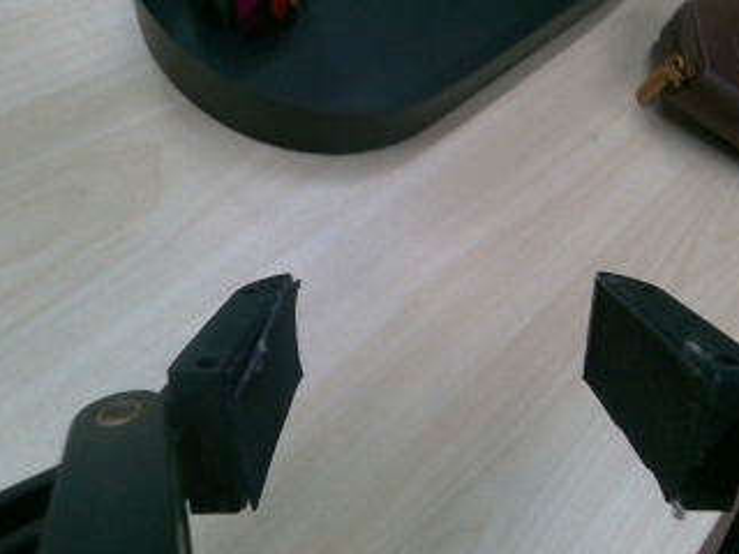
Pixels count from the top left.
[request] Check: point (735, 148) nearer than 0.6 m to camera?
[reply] yes
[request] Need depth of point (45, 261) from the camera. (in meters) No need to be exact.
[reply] about 0.17 m
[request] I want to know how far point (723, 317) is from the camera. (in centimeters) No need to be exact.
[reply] about 22 cm
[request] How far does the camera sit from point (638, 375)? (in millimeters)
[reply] about 81 mm
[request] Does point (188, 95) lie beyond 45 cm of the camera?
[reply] no
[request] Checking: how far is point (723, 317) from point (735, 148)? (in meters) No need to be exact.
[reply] about 0.10 m
